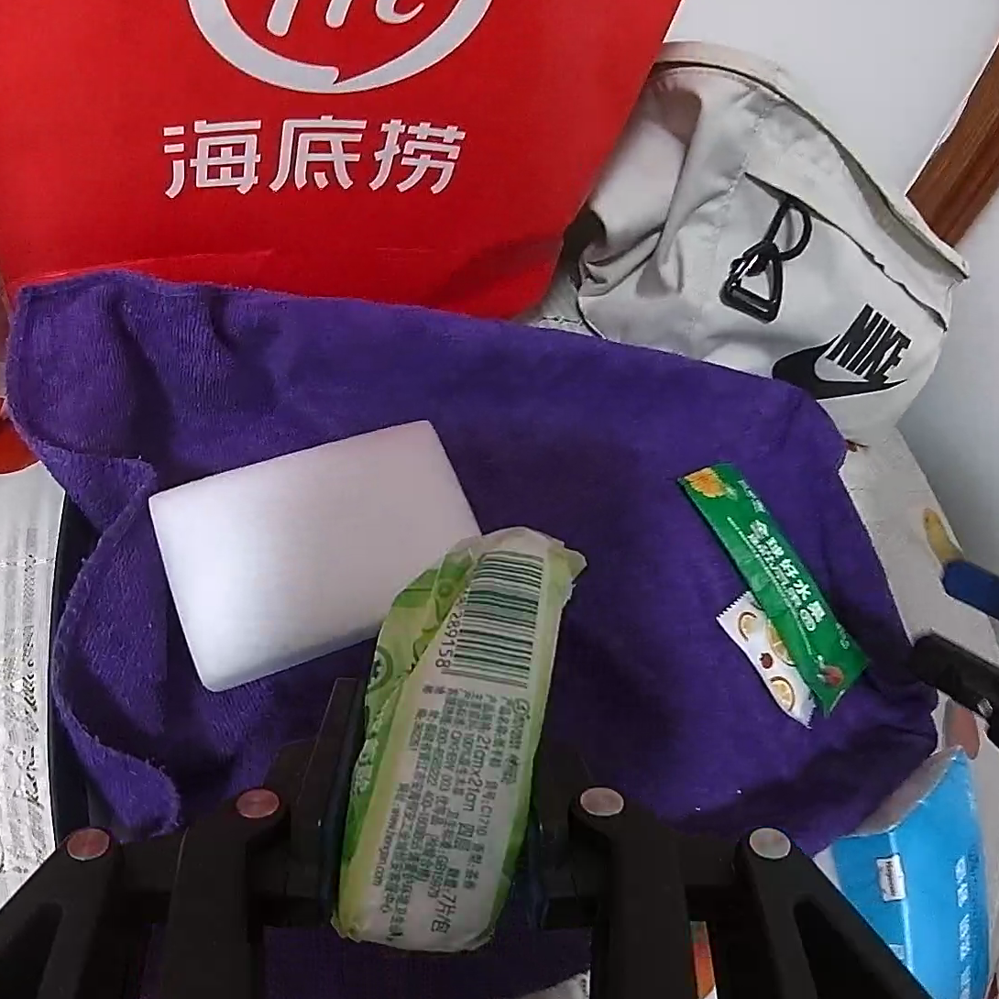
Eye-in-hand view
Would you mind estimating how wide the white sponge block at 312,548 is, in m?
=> 0.051 meters.
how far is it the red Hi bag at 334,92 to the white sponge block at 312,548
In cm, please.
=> 13.5 centimeters.
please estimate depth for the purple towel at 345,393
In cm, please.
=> 19.4 centimeters.
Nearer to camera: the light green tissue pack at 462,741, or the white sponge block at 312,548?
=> The light green tissue pack.
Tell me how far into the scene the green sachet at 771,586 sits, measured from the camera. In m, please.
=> 0.215 meters.
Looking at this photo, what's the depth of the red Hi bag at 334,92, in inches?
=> 4.8 inches.
